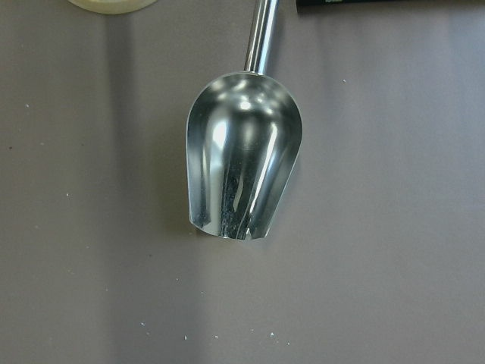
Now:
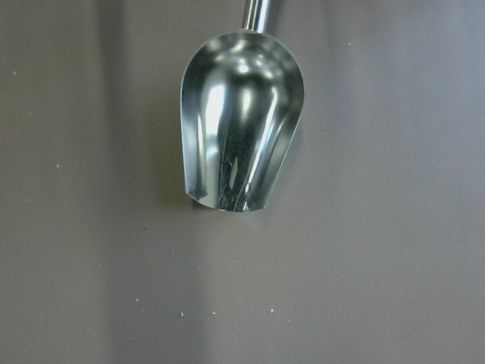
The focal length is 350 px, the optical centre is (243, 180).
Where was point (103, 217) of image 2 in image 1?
[110, 243]
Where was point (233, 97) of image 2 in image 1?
[236, 131]
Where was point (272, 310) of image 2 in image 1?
[272, 334]
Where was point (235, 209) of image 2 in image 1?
[237, 237]
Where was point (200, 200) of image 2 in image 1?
[204, 228]
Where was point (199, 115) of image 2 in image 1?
[204, 148]
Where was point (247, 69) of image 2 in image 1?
[249, 105]
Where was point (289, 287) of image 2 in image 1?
[288, 312]
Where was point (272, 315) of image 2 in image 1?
[272, 338]
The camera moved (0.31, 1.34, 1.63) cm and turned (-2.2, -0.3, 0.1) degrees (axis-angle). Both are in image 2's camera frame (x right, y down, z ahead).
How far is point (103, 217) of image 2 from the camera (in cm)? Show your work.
In image 1: (110, 243)
Lens distortion: small
Corrected for the turn = (110, 243) rotated by (2.2, 0.3, -0.1) degrees = (113, 229)
Parallax in y = 229 - 217 = 12 px
Pixels from centre = 229 - 180 = 49 px
Depth = (focal length * move down - pixels from centre * move ahead) / parallax = (350 * 1.34 - 49 * 1.63) / 12 = (469 - 79.87) / 12 = 389.13 / 12 = 32.4 cm
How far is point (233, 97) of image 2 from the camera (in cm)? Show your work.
In image 1: (236, 131)
Lens distortion: small
Corrected for the turn = (236, 131) rotated by (2.2, 0.3, -0.1) degrees = (238, 117)
Parallax in y = 117 - 97 = 20 px
Pixels from centre = 117 - 180 = -63 px
Depth = (focal length * move down - pixels from centre * move ahead) / parallax = (350 * 1.34 - (-63) * 1.63) / 20 = (469 - (-102.69)) / 20 = 571.69 / 20 = 28.6 cm
